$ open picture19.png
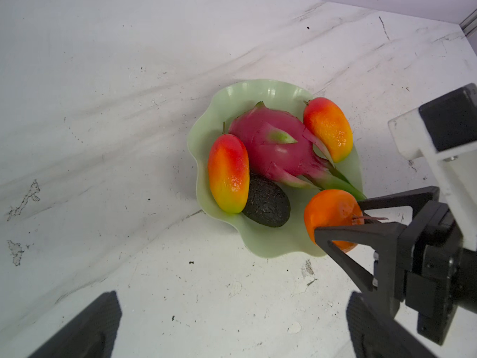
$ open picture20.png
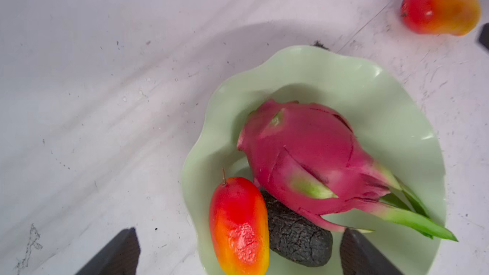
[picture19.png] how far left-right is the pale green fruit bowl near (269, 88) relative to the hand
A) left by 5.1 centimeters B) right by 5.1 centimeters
B) right by 5.1 centimeters
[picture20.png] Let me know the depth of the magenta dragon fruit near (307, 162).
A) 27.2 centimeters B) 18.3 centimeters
B) 18.3 centimeters
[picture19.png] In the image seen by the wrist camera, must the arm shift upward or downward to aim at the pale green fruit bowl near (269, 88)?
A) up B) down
A) up
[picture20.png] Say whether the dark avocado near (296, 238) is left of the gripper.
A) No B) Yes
A) No
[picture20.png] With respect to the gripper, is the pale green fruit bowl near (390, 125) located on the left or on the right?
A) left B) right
B) right
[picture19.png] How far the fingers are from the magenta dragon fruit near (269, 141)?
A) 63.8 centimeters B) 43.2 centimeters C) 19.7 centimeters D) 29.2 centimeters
C) 19.7 centimeters
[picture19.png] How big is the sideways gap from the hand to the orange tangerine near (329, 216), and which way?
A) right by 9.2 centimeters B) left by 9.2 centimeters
A) right by 9.2 centimeters
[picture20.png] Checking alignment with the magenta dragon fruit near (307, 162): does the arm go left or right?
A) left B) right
B) right
